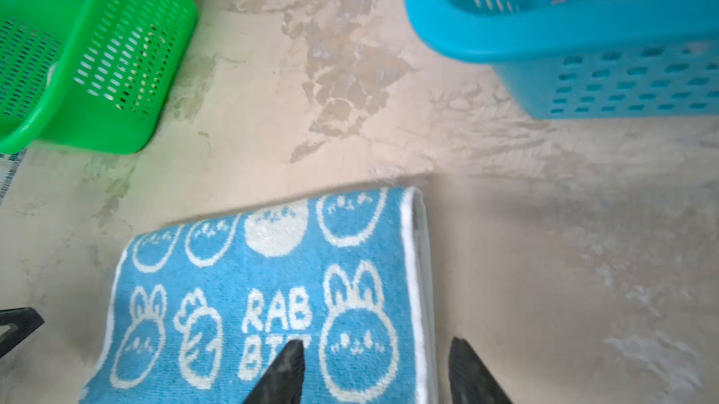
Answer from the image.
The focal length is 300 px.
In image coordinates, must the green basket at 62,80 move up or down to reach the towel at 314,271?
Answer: Down
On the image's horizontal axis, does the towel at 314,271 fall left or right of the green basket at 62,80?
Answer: Right
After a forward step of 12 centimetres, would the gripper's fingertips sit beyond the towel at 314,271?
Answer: Yes
